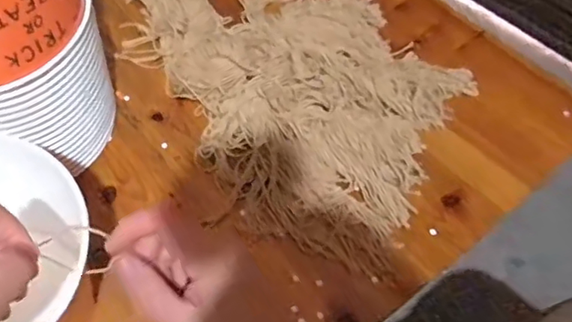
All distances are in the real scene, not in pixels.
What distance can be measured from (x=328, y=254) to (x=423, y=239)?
8.0 centimetres

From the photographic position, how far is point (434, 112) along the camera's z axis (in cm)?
55.8

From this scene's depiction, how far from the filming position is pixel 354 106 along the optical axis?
1.749 feet

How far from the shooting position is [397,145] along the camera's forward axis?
53.0 centimetres

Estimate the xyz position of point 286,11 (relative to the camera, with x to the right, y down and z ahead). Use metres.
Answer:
(-0.003, -0.157, 0.589)

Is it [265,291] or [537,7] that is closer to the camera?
[265,291]

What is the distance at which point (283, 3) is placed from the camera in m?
0.608

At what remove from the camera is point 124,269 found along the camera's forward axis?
0.299 meters

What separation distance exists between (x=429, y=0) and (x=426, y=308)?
1.255 ft

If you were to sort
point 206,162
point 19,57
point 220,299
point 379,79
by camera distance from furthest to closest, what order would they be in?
point 379,79
point 206,162
point 220,299
point 19,57

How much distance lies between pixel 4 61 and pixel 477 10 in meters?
1.573

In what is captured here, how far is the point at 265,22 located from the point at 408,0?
0.571 feet

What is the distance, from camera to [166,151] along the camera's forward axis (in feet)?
1.654

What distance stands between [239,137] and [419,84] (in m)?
0.185

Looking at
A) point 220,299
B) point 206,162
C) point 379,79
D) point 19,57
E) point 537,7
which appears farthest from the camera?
point 537,7

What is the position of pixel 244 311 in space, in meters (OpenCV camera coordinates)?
(-0.035, 0.120, 0.441)

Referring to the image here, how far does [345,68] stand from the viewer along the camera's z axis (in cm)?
54.7

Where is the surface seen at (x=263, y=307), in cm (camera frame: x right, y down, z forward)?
(-2.0, 11.6, 44.5)

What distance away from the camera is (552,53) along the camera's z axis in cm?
161.3

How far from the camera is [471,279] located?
2.556 feet

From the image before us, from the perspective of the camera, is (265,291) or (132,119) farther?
(132,119)

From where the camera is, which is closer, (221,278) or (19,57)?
(19,57)

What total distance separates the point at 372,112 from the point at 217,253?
0.648 ft
